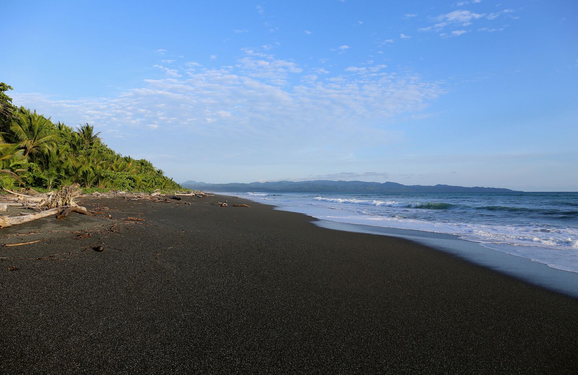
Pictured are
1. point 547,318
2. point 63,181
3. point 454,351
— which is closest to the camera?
point 454,351

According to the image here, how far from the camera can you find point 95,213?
284 inches

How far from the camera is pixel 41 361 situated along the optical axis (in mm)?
1863

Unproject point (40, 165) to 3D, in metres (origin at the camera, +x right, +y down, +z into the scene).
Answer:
(-13.83, -1.19, 15.03)

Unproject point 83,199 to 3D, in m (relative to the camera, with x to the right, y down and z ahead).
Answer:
(-8.28, 0.50, 10.91)

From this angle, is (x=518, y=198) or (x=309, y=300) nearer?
(x=309, y=300)

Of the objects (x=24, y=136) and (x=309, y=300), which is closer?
(x=309, y=300)

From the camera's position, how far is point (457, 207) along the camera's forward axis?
24422mm

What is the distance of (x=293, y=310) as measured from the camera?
9.49 ft

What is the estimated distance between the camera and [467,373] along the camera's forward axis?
2.10 m

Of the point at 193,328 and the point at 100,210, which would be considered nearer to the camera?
the point at 193,328

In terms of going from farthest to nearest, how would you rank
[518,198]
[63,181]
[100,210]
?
1. [518,198]
2. [63,181]
3. [100,210]

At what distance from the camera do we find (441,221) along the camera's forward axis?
526 inches

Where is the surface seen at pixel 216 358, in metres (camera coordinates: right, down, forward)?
(-0.55, 1.29, 2.05)

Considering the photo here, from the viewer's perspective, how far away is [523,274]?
478 cm

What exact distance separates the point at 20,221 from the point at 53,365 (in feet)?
14.9

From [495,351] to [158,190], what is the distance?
2131 cm

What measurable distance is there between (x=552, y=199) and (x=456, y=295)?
48.3 m

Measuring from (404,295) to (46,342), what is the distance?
365 cm

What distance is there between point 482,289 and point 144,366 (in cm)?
431

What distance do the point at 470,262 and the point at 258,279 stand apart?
14.7 feet

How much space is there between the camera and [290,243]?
20.6 ft

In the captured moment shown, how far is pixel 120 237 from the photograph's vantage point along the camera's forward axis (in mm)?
5223
